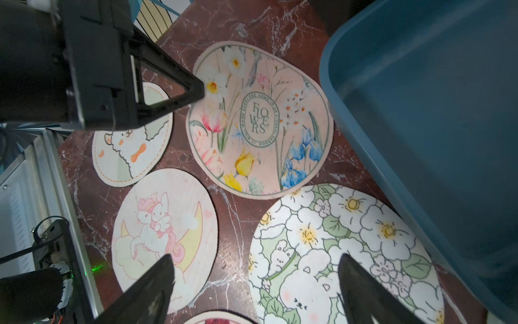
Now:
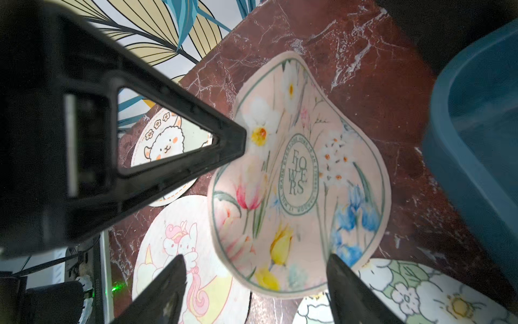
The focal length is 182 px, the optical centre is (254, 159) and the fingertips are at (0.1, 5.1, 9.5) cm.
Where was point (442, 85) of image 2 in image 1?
[323, 62]
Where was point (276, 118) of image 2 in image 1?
[224, 78]
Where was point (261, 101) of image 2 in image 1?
[210, 67]
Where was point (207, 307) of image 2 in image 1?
[184, 254]
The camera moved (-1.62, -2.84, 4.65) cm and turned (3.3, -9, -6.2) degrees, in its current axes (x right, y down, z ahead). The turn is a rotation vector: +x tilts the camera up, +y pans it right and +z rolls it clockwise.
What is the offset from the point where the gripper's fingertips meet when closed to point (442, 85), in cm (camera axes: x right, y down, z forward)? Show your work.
In image 1: (323, 62)
Lens distortion: small
Without the rotation = (323, 62) rotated by (-3.3, 9, 6.2) degrees = (366, 78)
Shift in x = 366 - 442 = -76 px
Pixels from centre = 366 - 254 = 112 px
Depth = (focal length * move right - pixels from centre * move ahead) / shift = (182 * (-1.62) - 112 * 4.65) / (-76) = (-294.84 - 520.8) / (-76) = -815.64 / (-76) = 10.7 cm
Right of the camera ≈ 11.1 cm
Down from the camera ≈ -4.1 cm
Offset = (right, down, depth) - fingertips = (11.1, -4.1, 10.7) - (0.1, 5.1, 9.5) = (11.0, -9.2, 1.2) cm
Between the fingers? no
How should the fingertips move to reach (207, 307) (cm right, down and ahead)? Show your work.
In image 1: (184, 254)
Lens distortion: small
Without the rotation = (184, 254) rotated by (-3.3, 9, 6.2) degrees = (204, 256)
Shift in y = 256 - 307 = -51 px
Pixels from centre = 256 - 159 = 97 px
Depth = (focal length * move down - pixels from centre * move ahead) / shift = (182 * (-2.84) - 97 * 4.65) / (-51) = (-516.88 - 451.05) / (-51) = -967.93 / (-51) = 19.0 cm
Right of the camera ≈ -4.9 cm
Down from the camera ≈ 14.4 cm
Offset = (right, down, depth) - fingertips = (-4.9, 14.4, 19.0) - (0.1, 5.1, 9.5) = (-5.0, 9.3, 9.5) cm
Between the fingers? no
